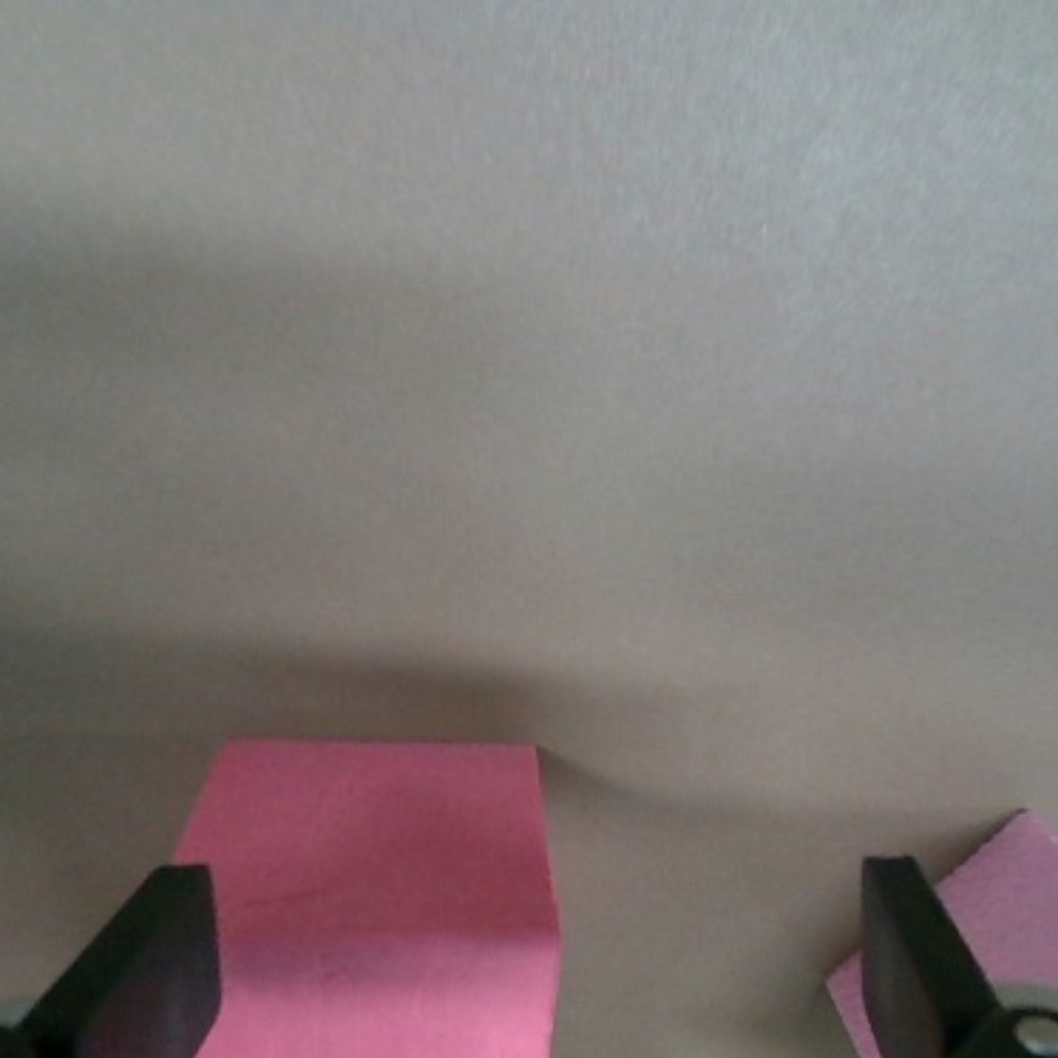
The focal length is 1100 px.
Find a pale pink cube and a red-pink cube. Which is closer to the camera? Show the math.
Pale pink cube: at (1036, 926), depth: about 20.6 cm
Red-pink cube: at (381, 926), depth: about 15.3 cm
Depths: 15.3 < 20.6
Answer: red-pink cube
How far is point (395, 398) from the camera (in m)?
0.191
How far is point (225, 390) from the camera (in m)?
0.187
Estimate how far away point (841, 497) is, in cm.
20.7
